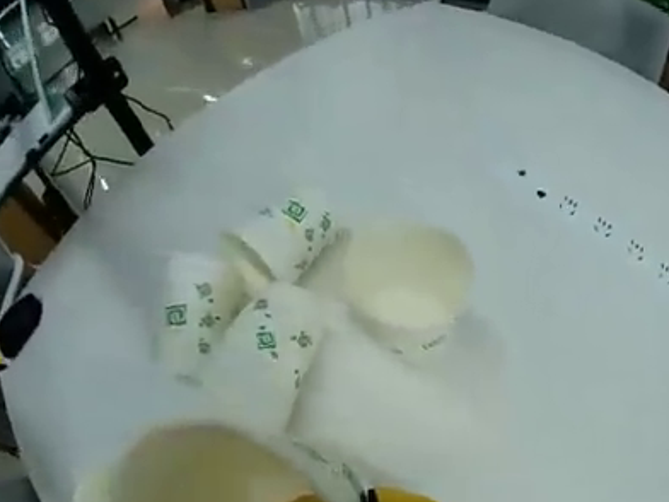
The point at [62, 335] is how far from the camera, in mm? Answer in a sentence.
I'd estimate 328 millimeters.

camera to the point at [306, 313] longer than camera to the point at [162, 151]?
no

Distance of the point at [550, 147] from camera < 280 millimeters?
no

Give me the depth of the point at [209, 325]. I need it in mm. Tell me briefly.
Looks like 241 millimeters.

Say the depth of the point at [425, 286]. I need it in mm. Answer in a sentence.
The depth is 189 millimeters.

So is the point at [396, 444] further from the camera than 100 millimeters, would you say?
yes

